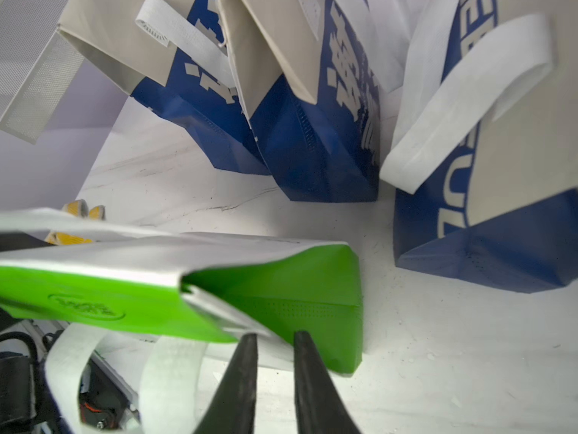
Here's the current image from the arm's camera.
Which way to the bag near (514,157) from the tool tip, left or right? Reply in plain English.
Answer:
Looks like right.
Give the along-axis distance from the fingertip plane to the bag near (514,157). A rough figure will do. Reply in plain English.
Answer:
About 2 cm, forward only.
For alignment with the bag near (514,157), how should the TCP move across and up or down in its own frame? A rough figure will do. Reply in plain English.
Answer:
It's 8 cm right and 6 cm up.
